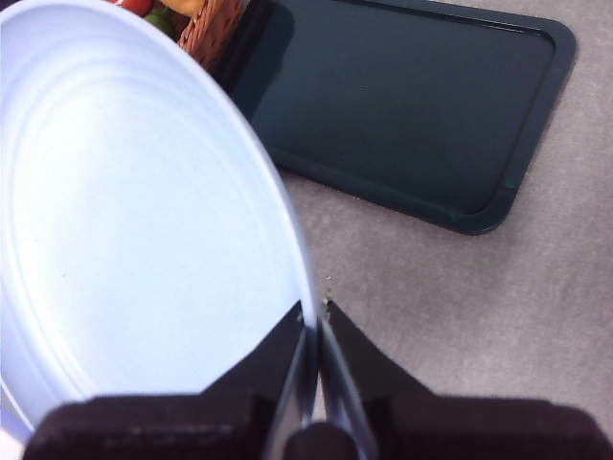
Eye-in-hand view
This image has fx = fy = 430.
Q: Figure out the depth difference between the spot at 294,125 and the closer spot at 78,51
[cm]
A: approx. 19.6 cm
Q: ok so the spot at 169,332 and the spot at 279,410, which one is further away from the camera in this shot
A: the spot at 169,332
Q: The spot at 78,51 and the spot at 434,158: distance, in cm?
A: approx. 22.8 cm
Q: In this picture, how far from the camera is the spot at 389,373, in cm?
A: approx. 8.8 cm
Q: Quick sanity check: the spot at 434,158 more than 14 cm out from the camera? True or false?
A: true
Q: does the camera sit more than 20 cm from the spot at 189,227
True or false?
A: false
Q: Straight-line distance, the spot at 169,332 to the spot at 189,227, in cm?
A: approx. 4.7 cm
